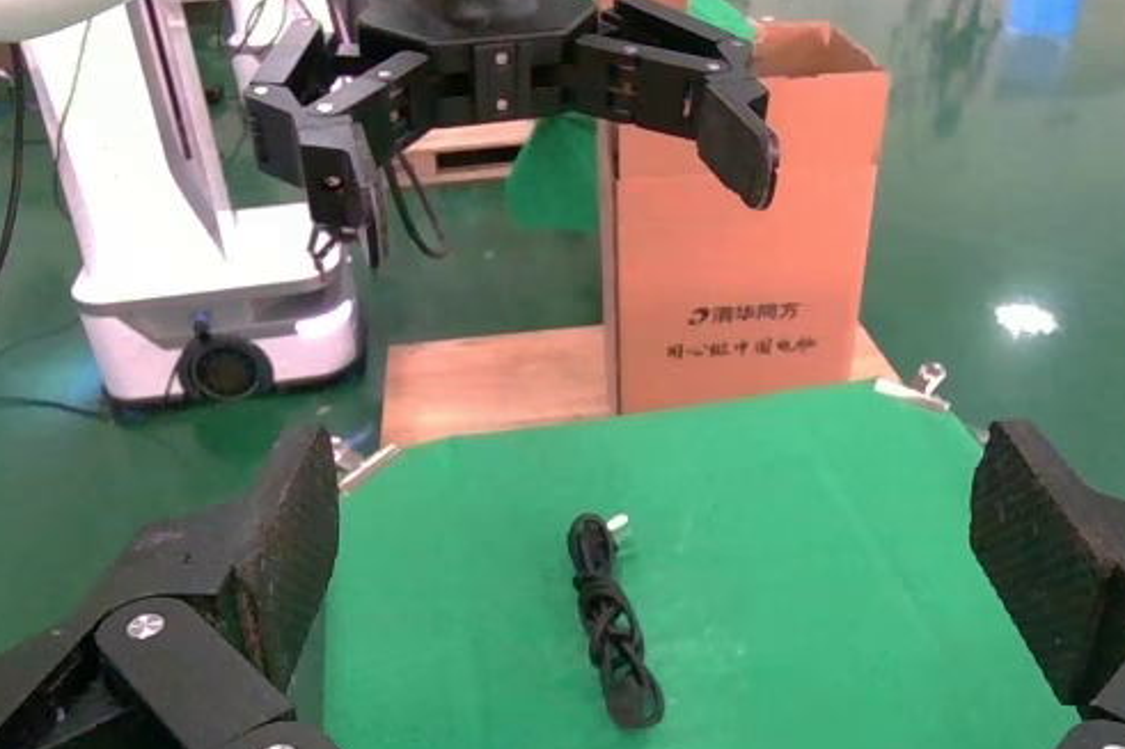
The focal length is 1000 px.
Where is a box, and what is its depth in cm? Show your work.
Position in the image: (729, 278)
Opposite edges: (603, 221), (871, 210)
Span in pixels = √((871 − 603)² + (221 − 210)²) = 268 px
True span ≈ 44.2 cm
Distance from the camera = focal length × true span / span in pixels = 1000 × 44.2 / 268 = 164.9 cm
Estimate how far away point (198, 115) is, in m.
2.265
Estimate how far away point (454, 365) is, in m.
2.438
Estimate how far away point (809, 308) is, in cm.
175.2
